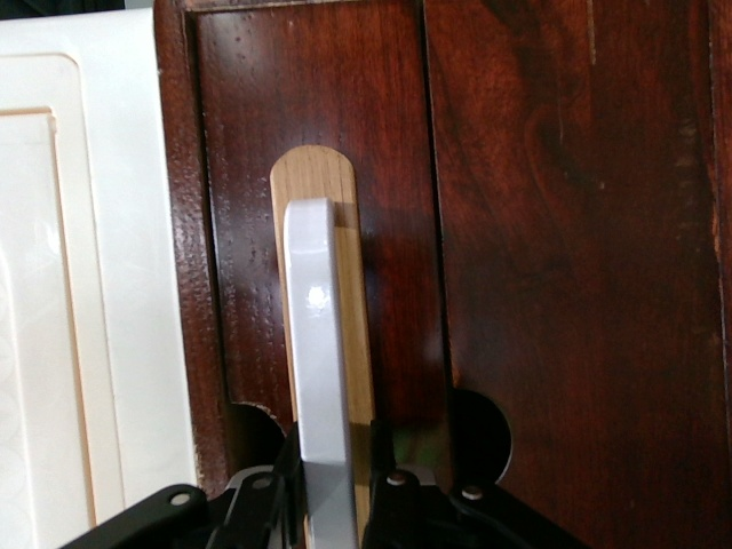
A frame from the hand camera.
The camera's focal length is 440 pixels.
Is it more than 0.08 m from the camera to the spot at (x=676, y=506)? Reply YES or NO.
YES
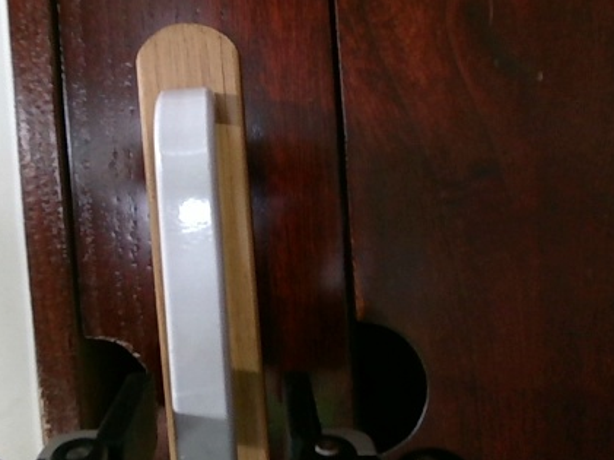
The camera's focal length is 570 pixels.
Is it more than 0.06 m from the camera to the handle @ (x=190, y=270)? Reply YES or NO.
YES
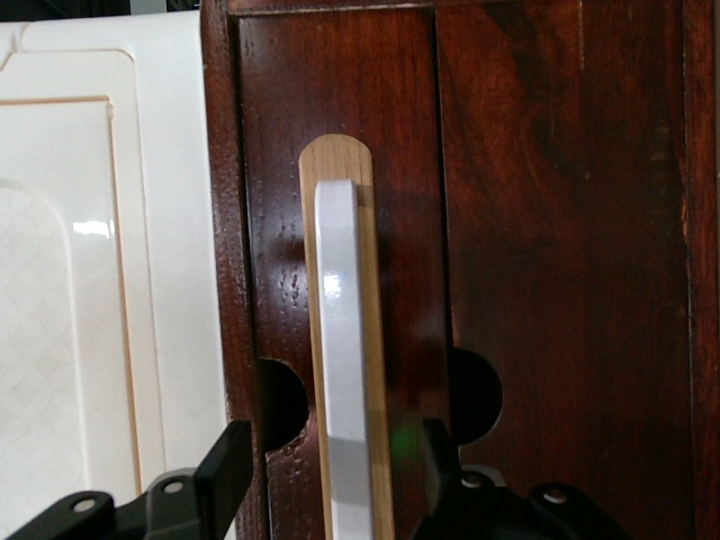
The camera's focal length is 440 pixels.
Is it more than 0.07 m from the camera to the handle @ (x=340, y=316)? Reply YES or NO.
YES
